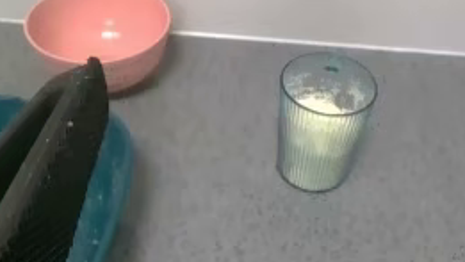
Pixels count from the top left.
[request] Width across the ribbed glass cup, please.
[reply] That'd be about 74 millimeters.
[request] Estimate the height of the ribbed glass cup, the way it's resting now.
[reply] It's 110 millimeters tall.
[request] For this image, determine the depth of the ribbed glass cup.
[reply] It's about 517 millimeters away.
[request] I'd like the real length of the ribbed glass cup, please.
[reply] Looks like 125 millimeters.
